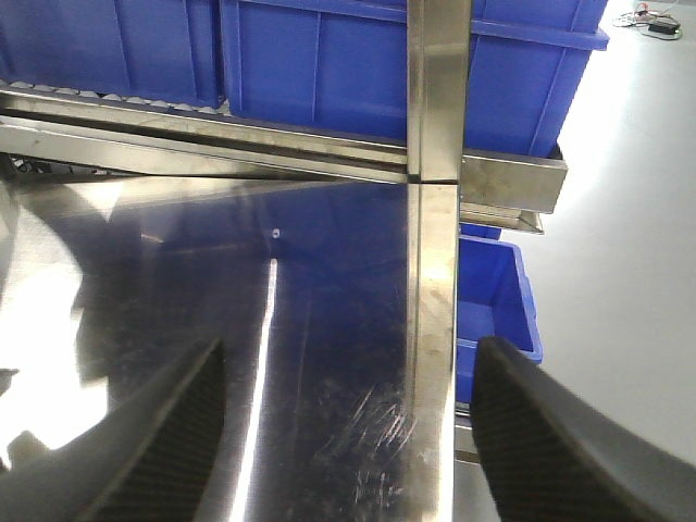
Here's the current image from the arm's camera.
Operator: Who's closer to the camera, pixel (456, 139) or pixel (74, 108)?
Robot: Pixel (456, 139)
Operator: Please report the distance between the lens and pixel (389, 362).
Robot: 0.407 m
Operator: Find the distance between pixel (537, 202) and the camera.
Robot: 0.694 m
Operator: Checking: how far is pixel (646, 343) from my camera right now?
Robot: 1.500 m
